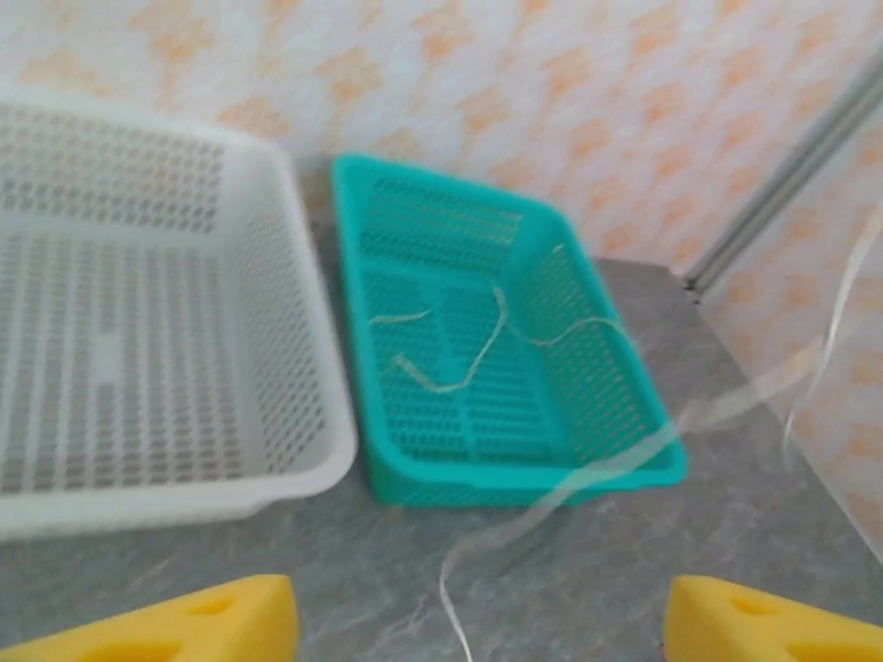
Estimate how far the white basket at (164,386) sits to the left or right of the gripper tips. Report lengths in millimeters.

left by 232 mm

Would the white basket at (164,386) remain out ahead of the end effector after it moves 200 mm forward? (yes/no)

yes

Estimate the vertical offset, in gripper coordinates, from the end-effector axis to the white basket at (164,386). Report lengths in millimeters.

down by 130 mm

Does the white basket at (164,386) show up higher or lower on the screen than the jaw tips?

higher

